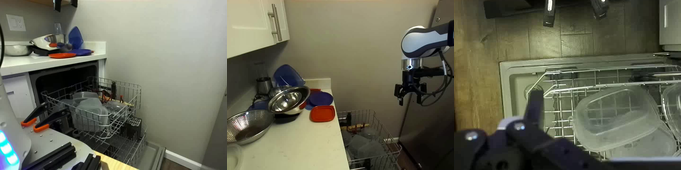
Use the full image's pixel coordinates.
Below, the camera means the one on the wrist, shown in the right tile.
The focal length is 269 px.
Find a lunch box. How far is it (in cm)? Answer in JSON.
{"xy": [617, 118], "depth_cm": 66.7}
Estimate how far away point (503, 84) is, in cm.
119.8
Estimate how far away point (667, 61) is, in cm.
114.1
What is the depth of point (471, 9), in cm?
129.7
